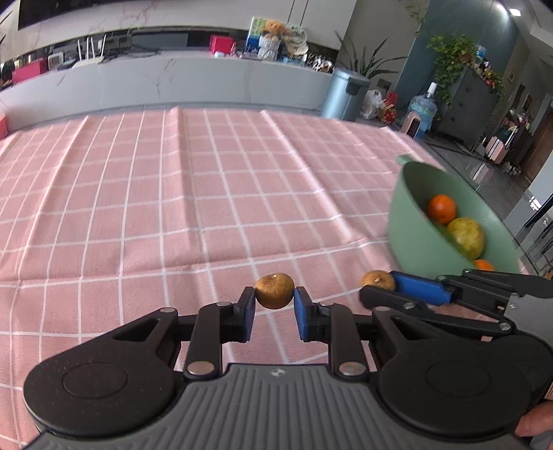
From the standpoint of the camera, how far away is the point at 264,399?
5.0 centimetres

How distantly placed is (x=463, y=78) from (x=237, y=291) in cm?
292.8

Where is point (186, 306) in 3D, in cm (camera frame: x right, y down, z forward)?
(-7.0, 5.7, 18.3)

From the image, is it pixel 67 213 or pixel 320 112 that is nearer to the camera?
pixel 67 213

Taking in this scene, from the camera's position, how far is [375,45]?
5.419 feet

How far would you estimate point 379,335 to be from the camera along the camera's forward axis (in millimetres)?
84

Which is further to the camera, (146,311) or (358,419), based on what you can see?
(146,311)

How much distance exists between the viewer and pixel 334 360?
6.4 centimetres

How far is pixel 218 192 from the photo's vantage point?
0.28 meters

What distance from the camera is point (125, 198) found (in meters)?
0.24

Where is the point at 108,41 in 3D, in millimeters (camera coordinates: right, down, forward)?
(-1060, -1193, 1002)

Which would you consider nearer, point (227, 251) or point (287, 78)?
point (227, 251)

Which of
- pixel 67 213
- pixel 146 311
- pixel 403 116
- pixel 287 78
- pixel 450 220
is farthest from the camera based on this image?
pixel 403 116

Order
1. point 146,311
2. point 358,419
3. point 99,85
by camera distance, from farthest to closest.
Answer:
1. point 99,85
2. point 146,311
3. point 358,419

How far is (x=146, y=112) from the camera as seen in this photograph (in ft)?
1.25

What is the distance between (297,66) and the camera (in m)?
1.45

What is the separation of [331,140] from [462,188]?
24.8cm

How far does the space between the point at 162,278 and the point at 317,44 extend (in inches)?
80.23

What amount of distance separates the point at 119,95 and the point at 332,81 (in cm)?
132.1

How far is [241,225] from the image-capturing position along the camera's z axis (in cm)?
25.4

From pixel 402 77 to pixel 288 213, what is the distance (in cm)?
254.1

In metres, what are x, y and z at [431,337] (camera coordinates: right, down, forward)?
(0.053, 0.036, 0.072)

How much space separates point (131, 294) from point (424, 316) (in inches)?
8.09
